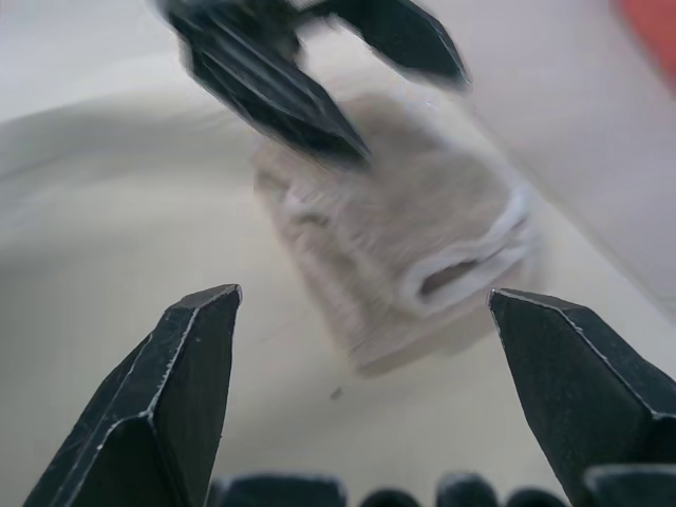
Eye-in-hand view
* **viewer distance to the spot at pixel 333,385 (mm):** 204
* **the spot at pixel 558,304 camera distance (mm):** 80
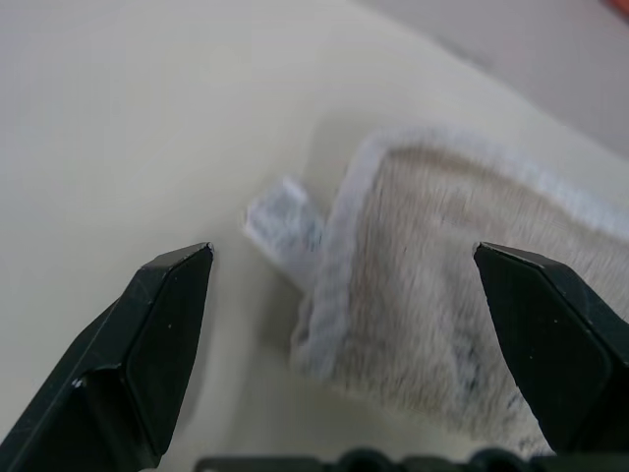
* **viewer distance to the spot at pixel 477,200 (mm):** 133
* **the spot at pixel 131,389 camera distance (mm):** 60
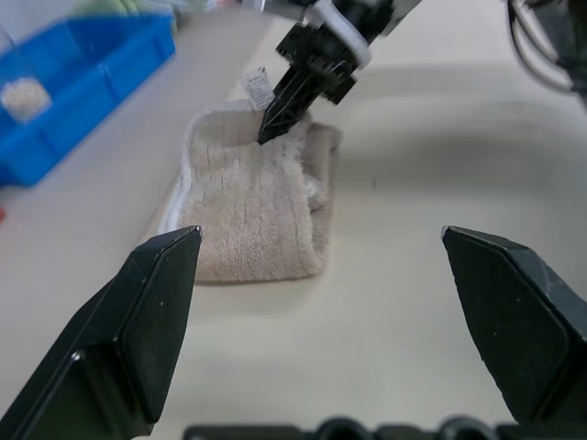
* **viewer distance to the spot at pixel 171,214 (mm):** 269
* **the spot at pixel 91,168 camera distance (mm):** 401
